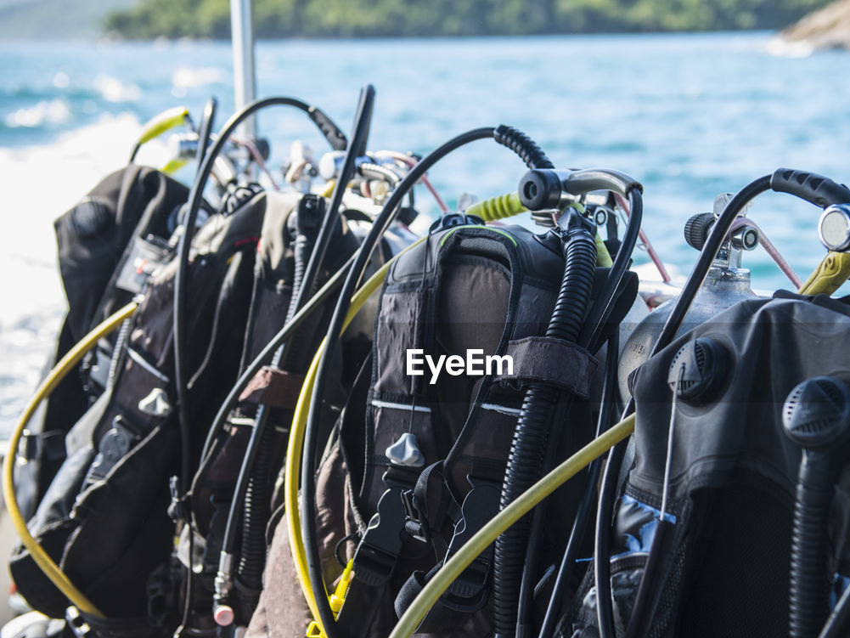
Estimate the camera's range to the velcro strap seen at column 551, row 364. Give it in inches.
about 50.8 in
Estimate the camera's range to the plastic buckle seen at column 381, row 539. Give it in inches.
about 54.9 in
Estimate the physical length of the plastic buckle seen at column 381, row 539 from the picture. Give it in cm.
about 10.5 cm
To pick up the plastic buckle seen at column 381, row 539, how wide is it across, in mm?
about 41 mm
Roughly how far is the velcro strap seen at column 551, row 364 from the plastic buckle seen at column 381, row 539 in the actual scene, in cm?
about 26.7 cm
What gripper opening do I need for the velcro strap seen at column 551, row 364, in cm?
about 4.3 cm
